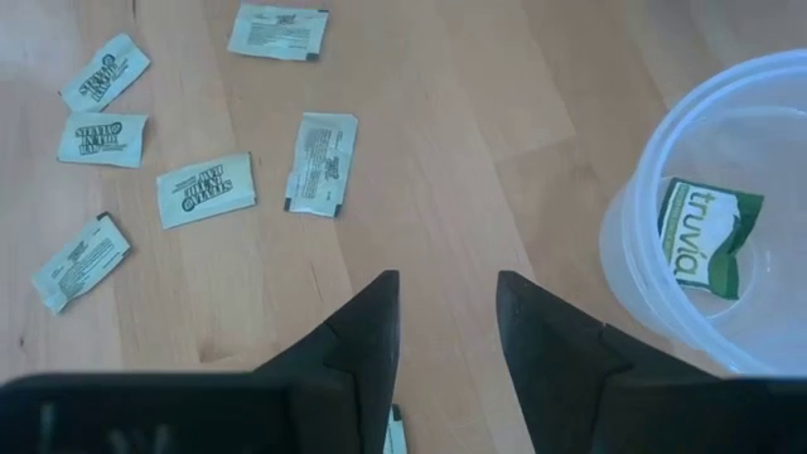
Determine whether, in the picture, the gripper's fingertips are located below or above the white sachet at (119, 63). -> Below.
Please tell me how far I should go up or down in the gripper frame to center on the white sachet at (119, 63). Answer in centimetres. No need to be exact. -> Up: 6 cm.
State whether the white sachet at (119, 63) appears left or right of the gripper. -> Left.
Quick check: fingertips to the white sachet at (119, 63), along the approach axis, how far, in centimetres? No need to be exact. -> 20 cm.
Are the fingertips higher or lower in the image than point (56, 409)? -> Higher.
